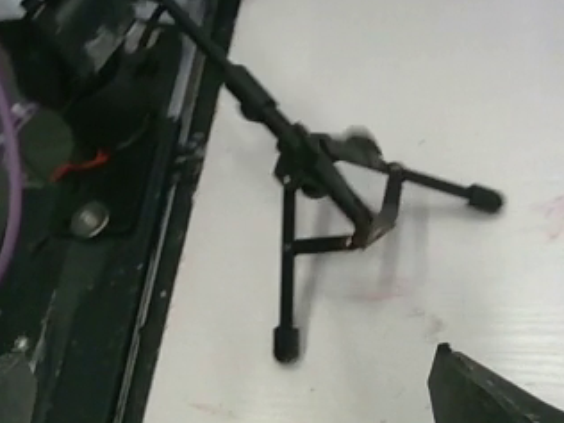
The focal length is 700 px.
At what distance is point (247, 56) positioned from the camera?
571 millimetres

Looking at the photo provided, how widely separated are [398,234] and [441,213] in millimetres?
30

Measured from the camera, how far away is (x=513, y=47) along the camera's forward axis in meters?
0.502

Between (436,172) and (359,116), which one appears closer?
(436,172)

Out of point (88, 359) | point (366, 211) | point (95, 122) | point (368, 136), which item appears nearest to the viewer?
point (366, 211)

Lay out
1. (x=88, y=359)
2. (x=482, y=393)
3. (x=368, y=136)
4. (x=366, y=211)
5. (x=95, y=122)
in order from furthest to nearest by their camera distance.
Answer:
(x=95, y=122)
(x=368, y=136)
(x=88, y=359)
(x=366, y=211)
(x=482, y=393)

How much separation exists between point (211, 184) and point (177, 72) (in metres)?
0.121

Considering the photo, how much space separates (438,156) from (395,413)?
176 mm

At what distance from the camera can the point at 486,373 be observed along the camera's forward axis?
0.127 meters

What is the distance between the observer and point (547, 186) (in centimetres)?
43.3

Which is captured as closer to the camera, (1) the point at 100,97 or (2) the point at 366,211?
(2) the point at 366,211

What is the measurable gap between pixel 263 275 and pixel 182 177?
116mm

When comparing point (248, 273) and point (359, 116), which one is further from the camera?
point (359, 116)

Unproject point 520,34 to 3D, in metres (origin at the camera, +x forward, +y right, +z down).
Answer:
(0.507, 0.166, -0.123)

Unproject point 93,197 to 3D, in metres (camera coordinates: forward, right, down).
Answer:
(0.520, -0.140, -0.010)

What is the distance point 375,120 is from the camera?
49.8 centimetres

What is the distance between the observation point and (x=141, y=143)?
0.535m

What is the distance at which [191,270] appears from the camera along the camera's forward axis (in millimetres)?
467

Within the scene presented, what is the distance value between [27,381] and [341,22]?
0.468 metres

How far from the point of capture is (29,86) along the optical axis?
47.2 cm

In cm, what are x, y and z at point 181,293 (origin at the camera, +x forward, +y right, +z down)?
(45.7, -6.6, 5.4)

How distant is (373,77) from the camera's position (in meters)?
0.521

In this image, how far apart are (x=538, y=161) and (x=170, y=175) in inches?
10.03
